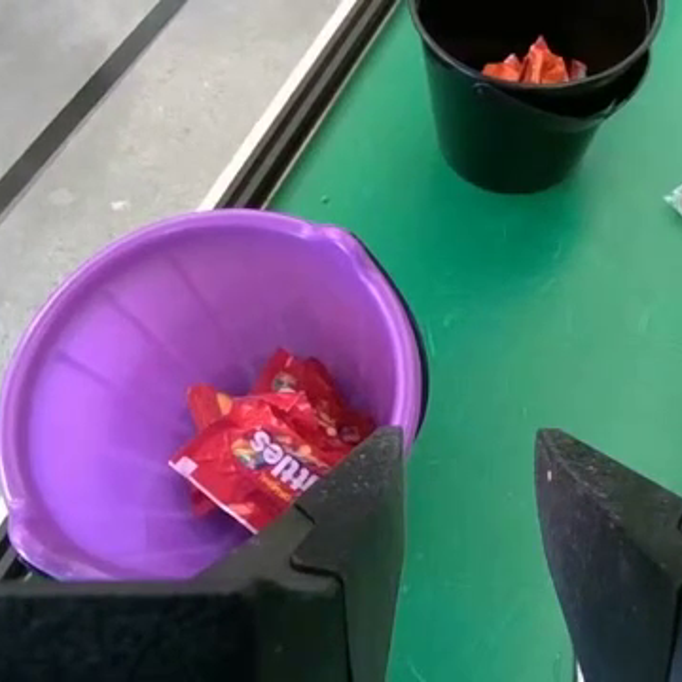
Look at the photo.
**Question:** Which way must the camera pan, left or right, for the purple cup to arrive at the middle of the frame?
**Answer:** left

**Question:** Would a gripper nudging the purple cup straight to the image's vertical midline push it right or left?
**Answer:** right

